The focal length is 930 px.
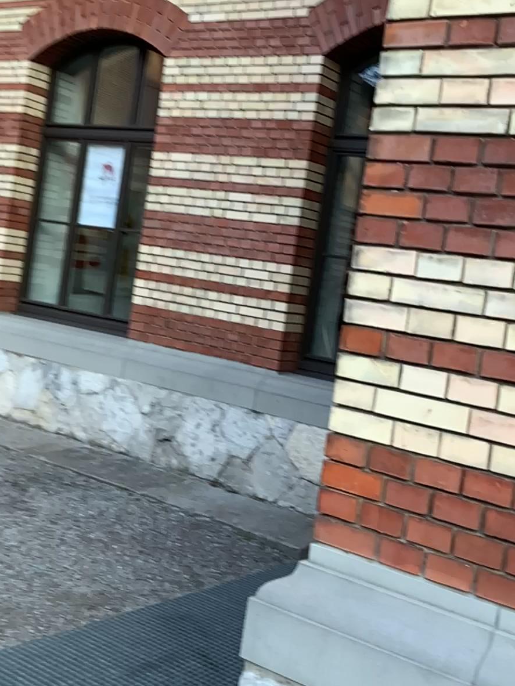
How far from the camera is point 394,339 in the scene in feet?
7.39

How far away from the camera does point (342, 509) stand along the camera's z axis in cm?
235

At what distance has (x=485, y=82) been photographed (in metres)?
2.12

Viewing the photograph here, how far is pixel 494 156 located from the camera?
211 centimetres

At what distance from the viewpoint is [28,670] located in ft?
12.5

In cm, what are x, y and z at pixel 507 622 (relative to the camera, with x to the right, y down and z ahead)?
(55, 61, 206)

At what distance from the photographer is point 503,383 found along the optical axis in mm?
2084

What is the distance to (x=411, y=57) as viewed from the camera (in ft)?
7.31

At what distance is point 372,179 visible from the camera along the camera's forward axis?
2.27 metres

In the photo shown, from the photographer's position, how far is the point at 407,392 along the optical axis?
2.23 metres

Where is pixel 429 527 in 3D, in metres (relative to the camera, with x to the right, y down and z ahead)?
(0.40, 0.43, 2.19)

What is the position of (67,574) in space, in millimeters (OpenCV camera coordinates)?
(-962, 1175, 4854)

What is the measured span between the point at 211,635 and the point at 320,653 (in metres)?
2.24
